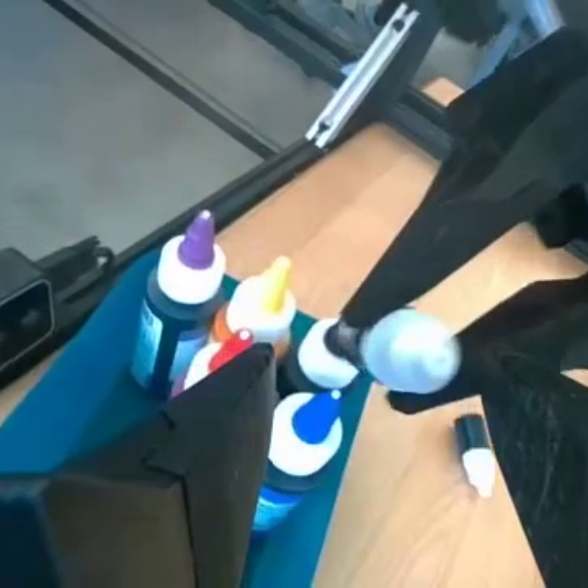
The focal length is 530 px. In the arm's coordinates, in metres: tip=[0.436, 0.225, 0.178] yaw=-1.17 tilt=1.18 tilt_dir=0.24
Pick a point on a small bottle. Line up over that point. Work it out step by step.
Small bottle: at (185, 296)
Spot straight below the gripper: (373, 380)
Gap right in the picture ~ -0.040 m
Gap up in the picture ~ 0.088 m
Picture right, in the arm's axes = (cos(yaw), sin(yaw)) = (cos(-1.17), sin(-1.17)) = (0.390, -0.921)
Picture up, in the arm's axes = (-sin(yaw), cos(yaw)) = (0.921, 0.390)
Move = gap right * picture right + gap up * picture up = -0.040 * (0.390, -0.921) + 0.088 * (0.921, 0.390) = (0.065, 0.071) m
New position = tip + move = (0.436, 0.225) + (0.065, 0.071) = (0.501, 0.296) m
Length of the move = sqrt(0.065**2 + 0.071**2) = 0.096 m
Lined up before moving (within 0.02 m)? 0.096 >= 0.02, so no
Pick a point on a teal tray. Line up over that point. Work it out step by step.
Teal tray: at (80, 409)
Spot straight below the gripper: (373, 380)
Gap right in the picture ~ -0.071 m
Gap up in the picture ~ 0.068 m, ignoring height (the point only appears below the landing spot because of the viewpoint)
Picture right, in the arm's axes = (cos(yaw), sin(yaw)) = (cos(-1.17), sin(-1.17)) = (0.390, -0.921)
Picture up, in the arm's axes = (-sin(yaw), cos(yaw)) = (0.921, 0.390)
Move = gap right * picture right + gap up * picture up = -0.071 * (0.390, -0.921) + 0.068 * (0.921, 0.390) = (0.035, 0.092) m
New position = tip + move = (0.436, 0.225) + (0.035, 0.092) = (0.471, 0.317) m
Length of the move = sqrt(0.035**2 + 0.092**2) = 0.098 m
Lined up before moving (within 0.02 m)? 0.098 >= 0.02, so no
